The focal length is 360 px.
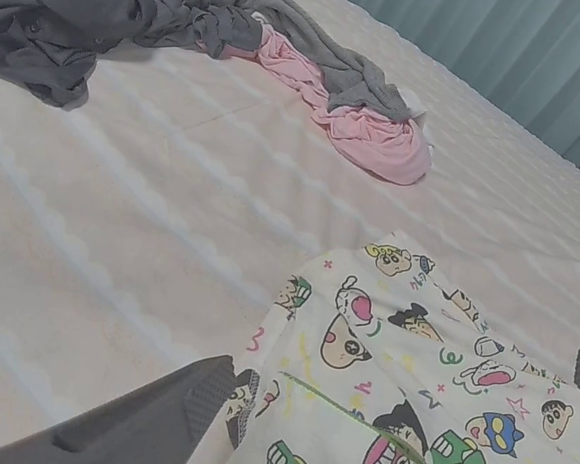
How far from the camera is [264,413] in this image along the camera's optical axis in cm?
23.3

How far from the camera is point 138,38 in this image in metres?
0.443

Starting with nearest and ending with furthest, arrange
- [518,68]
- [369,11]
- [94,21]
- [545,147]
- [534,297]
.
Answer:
[94,21]
[534,297]
[545,147]
[518,68]
[369,11]

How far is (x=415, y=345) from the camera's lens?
0.295 meters

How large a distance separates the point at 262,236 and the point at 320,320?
97 millimetres

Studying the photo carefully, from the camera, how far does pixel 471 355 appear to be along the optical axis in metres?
0.303

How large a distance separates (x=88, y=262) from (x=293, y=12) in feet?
1.454

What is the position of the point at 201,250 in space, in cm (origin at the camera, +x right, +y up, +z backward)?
(-7.2, -1.5, -30.3)

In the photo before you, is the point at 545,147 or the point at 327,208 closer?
the point at 327,208

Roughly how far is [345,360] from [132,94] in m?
0.345

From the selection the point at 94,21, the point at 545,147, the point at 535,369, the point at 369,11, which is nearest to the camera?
the point at 535,369

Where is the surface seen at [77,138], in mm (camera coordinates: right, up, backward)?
(-199, 78, -321)

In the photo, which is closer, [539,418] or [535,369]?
[539,418]

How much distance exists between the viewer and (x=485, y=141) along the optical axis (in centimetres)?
73.7

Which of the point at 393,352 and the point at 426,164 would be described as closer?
the point at 393,352

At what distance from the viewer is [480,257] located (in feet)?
1.401

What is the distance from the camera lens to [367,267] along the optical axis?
0.348 m

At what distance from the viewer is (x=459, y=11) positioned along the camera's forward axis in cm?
110.1

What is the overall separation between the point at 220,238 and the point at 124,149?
127mm

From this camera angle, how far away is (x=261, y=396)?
9.53 inches

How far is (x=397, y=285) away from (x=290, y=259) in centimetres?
10.7

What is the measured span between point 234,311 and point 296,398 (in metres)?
0.077

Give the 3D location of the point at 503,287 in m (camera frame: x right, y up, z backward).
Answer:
(0.262, -0.077, -0.404)
